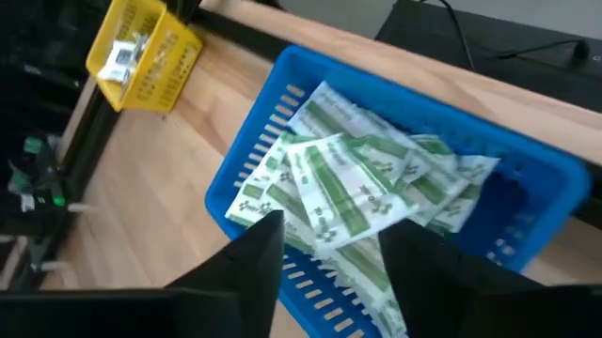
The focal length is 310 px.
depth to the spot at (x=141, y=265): 0.33 m
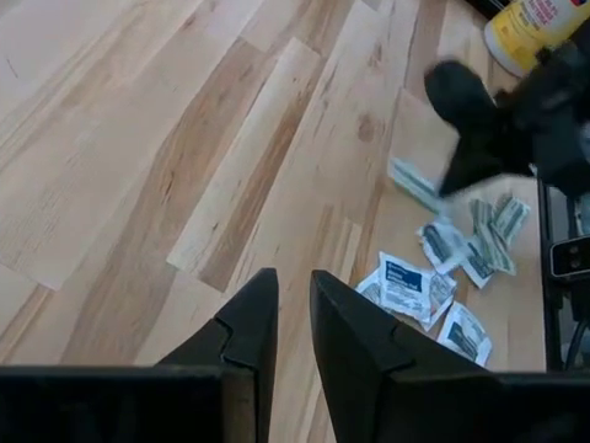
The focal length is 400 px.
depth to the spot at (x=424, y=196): 0.41 m
